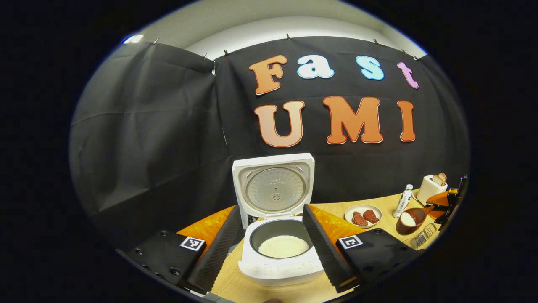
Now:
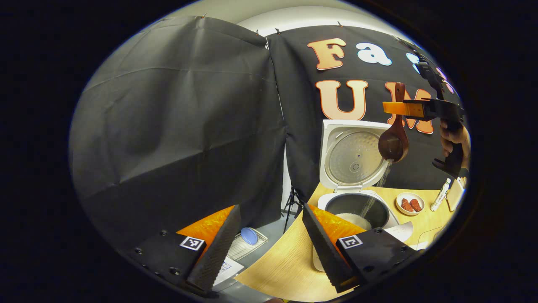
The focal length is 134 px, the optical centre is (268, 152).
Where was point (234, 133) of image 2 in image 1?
[176, 169]
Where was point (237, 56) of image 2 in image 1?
[178, 90]
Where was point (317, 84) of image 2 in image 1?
[256, 110]
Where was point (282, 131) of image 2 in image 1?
[227, 161]
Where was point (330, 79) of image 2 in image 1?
[267, 103]
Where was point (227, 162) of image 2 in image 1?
[173, 196]
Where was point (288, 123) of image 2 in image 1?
[232, 152]
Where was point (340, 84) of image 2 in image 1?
[277, 108]
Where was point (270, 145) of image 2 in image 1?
[215, 175]
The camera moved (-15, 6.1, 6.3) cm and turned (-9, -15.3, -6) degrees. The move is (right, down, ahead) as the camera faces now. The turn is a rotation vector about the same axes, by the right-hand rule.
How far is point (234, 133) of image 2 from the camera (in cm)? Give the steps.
Same point in image 1: (176, 169)
Lens distortion: too large to triangulate
Depth by eye ≈ 62.5 cm
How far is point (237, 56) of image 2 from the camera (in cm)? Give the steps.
Same point in image 1: (178, 90)
Lens distortion: too large to triangulate
Depth by eye ≈ 58.9 cm
